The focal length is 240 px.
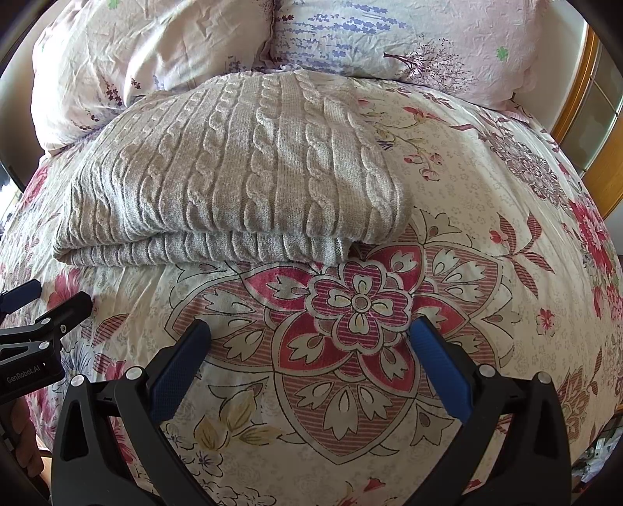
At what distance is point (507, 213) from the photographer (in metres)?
0.144

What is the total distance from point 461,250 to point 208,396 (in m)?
0.163

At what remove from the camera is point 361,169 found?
107mm

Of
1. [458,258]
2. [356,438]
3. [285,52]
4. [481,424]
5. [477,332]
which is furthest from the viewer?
[285,52]

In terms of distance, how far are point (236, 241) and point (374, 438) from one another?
0.377ft

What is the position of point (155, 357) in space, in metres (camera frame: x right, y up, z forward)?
(-0.059, -0.040, 0.071)

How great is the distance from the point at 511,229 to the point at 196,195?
0.209 m

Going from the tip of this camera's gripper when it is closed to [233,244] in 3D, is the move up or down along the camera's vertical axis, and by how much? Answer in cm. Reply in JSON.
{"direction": "up", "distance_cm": 4.1}

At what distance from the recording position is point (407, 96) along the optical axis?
0.773ft

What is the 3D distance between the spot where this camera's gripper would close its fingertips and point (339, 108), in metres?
0.130

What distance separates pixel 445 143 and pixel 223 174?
0.202 metres

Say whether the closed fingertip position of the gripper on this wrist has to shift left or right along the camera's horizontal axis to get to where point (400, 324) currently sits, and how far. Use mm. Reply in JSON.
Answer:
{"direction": "right", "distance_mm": 43}

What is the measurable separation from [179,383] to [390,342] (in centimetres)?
9.5

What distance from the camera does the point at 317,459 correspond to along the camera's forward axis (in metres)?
0.077

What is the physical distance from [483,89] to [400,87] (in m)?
0.133

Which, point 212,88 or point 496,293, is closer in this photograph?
point 496,293

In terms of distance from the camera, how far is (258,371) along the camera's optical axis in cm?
9.9

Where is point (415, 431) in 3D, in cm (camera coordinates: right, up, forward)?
(4.9, -8.3, 8.2)

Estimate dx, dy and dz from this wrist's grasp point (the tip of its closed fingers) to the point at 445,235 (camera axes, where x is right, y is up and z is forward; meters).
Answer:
(0.084, 0.048, 0.006)

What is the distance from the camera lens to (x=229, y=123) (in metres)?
0.116

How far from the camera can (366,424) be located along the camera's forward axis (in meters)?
0.086

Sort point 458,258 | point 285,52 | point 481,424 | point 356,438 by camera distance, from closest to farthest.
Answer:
point 481,424
point 356,438
point 458,258
point 285,52

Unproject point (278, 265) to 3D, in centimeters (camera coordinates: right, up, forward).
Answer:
(-1.7, -0.6, 12.6)

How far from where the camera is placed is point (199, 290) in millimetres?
117

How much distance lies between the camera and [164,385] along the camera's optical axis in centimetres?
6.1

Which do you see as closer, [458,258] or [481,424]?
[481,424]

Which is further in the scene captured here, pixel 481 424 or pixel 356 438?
pixel 356 438
